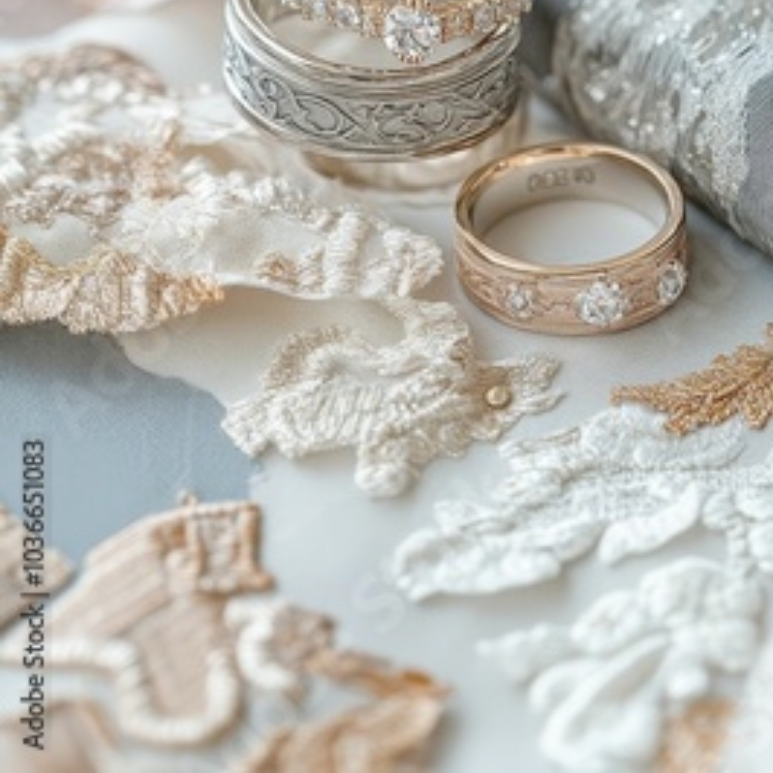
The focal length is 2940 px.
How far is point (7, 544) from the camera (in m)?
0.196
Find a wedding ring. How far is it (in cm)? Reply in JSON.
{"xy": [361, 85], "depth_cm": 22.3}
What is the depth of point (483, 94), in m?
0.227
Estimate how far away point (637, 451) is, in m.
0.202
